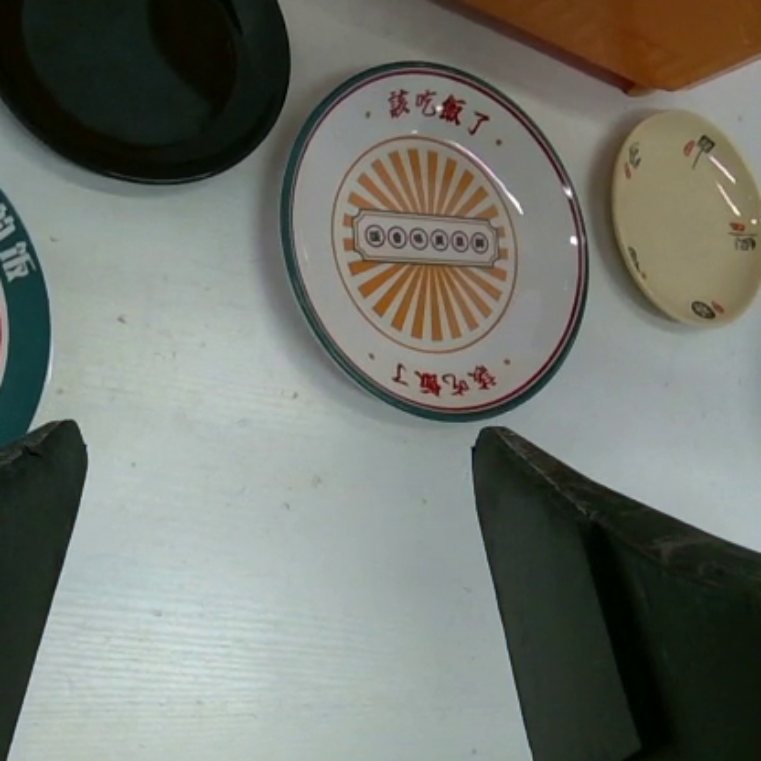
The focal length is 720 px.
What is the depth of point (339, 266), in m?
0.385
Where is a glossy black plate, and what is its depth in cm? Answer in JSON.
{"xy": [132, 39], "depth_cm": 34.5}
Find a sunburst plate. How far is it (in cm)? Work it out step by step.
Location: (436, 240)
Endpoints: (434, 64), (434, 418)
Size in the image = 418 - 64 = 354 px
Physical size ≈ 19.9 cm
Distance from the camera = focal length × physical size / size in the image = 720 × 19.9 / 354 = 40.5 cm
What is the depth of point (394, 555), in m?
0.382
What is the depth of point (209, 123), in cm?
35.4
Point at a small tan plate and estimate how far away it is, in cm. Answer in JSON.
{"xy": [688, 216], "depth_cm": 50.1}
